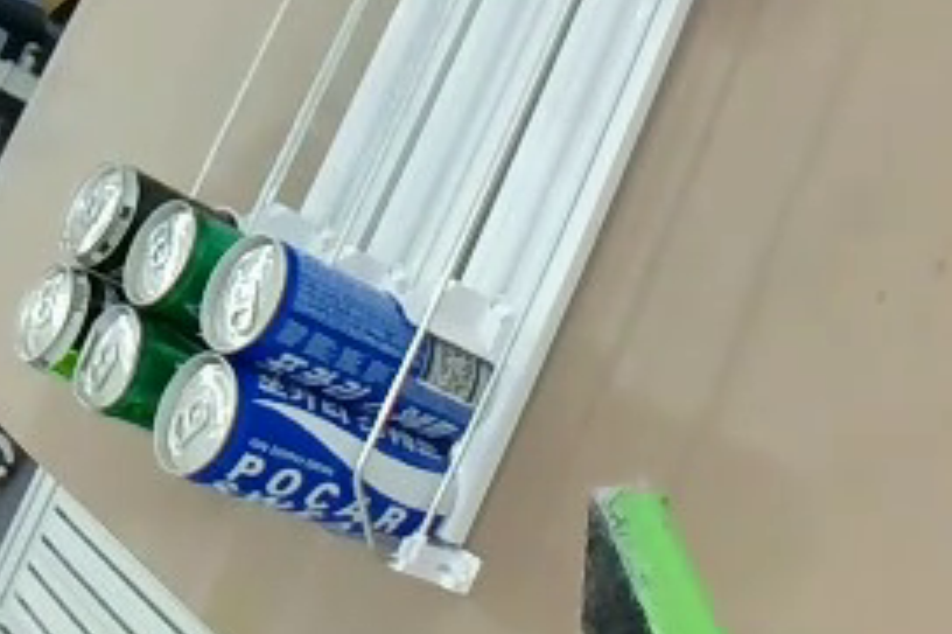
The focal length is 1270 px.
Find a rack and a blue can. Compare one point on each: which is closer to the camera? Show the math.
Rack: pixel (449, 159), depth ≈ 67.1 cm
Blue can: pixel (288, 317), depth ≈ 50.4 cm
Comparison: 50.4 < 67.1
Closer: blue can
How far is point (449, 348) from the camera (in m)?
0.56
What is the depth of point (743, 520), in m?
0.46
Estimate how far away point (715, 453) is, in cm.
48.7
